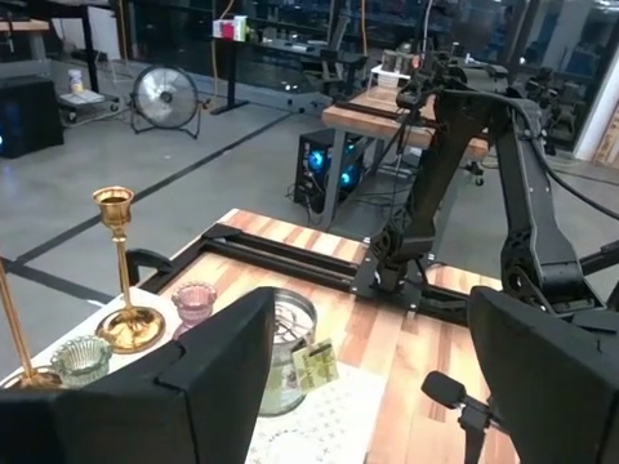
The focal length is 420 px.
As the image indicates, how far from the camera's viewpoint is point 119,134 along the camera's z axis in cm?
418.0

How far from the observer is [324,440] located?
14.54 inches

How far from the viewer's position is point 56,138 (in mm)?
3657

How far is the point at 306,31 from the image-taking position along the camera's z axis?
487.2 cm

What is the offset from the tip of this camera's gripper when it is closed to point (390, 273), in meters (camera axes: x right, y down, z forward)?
(0.125, 0.053, 0.618)

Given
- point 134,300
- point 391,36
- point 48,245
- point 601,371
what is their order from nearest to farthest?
point 601,371 < point 134,300 < point 48,245 < point 391,36

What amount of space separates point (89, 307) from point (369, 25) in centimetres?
402.3

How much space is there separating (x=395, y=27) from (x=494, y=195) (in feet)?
6.976

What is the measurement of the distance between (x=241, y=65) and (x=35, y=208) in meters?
3.347

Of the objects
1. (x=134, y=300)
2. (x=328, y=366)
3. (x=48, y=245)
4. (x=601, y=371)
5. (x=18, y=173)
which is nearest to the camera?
(x=601, y=371)

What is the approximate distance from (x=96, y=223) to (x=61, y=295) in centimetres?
72.5

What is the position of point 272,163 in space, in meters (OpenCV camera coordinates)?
(-0.331, -0.633, 3.879)

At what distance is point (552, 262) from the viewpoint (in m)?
0.429

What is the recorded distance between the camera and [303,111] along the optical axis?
17.769ft

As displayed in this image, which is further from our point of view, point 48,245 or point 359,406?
point 48,245

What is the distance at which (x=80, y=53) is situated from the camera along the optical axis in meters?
4.693

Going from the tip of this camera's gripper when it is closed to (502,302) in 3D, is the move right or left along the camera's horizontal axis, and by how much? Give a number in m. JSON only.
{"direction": "right", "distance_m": 0.026}

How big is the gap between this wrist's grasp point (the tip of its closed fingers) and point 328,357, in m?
0.259

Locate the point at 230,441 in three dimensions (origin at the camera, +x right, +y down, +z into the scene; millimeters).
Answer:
(-14, 38, 77)

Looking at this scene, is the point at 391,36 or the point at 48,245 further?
the point at 391,36

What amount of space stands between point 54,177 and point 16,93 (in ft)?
2.374

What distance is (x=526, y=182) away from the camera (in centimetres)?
46.1

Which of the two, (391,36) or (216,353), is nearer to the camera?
(216,353)

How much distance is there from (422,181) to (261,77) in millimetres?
5127

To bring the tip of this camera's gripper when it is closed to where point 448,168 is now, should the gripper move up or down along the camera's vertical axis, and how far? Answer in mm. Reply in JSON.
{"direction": "up", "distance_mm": 112}

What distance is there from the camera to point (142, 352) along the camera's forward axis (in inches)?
17.25

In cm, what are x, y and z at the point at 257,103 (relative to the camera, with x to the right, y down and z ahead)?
(-67.1, -167.2, 551.0)
